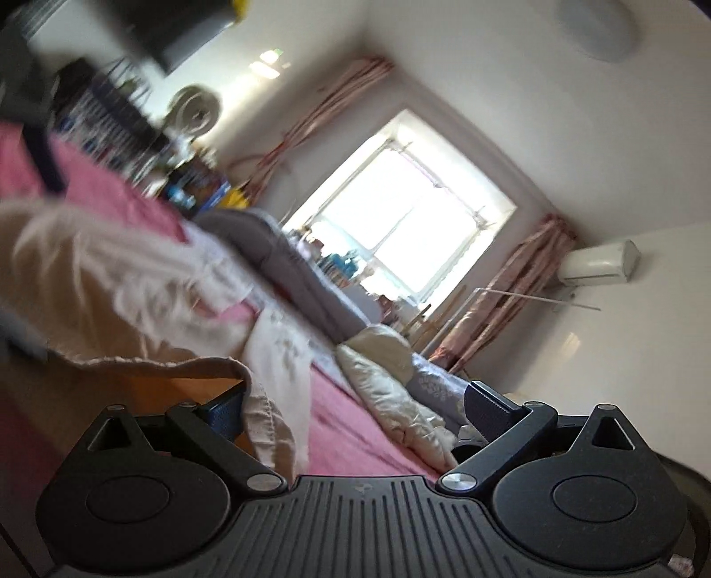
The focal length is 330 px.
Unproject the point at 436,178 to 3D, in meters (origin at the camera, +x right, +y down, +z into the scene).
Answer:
(0.750, -1.321, 3.205)

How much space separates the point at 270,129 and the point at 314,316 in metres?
2.14

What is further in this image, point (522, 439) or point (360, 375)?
point (360, 375)

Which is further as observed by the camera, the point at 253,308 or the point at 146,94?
the point at 146,94

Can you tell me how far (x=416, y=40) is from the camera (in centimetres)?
206.4

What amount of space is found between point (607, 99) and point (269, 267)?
217.6 cm

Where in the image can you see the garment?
(262, 418)

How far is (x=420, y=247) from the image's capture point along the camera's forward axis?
10.875ft

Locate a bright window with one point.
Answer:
(400, 222)

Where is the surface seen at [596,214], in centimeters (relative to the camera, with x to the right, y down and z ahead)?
(199.2, -78.5, 226.1)

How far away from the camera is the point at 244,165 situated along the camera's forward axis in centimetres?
252.6

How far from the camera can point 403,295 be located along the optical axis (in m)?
3.13

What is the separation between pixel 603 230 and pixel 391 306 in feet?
6.75

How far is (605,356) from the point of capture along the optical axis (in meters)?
1.68

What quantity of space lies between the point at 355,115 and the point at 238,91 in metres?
1.11

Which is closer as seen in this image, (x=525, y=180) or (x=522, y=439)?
(x=522, y=439)

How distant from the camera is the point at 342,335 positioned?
1230 millimetres

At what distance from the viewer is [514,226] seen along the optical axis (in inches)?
108.83

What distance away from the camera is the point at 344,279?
129.87 inches
